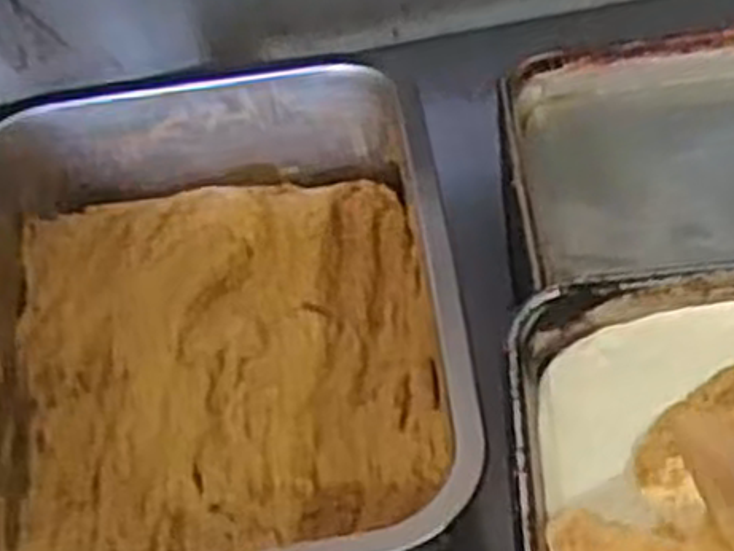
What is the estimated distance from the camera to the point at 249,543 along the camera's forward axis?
0.61 meters

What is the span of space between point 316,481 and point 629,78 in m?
0.29

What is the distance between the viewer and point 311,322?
2.272 feet

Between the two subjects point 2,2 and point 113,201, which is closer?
point 113,201

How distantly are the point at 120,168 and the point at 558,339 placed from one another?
1.130 feet

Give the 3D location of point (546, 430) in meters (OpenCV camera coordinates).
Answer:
(0.075, 0.065, 0.475)

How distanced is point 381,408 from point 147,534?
0.14 m

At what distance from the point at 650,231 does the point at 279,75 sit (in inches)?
10.11

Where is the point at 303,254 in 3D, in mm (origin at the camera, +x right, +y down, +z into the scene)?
(-36, -13, 722)

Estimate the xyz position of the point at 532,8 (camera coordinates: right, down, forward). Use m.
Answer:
(0.147, -0.233, 1.012)

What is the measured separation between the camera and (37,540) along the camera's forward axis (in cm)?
63.1

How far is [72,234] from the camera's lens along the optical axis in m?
0.73

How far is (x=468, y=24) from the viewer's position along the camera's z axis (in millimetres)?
1012

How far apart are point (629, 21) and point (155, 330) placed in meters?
0.55

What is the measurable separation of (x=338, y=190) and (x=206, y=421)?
0.17m

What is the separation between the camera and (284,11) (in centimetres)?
99.2

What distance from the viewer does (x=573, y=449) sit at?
464mm

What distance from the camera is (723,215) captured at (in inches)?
23.40

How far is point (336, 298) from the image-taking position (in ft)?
2.33
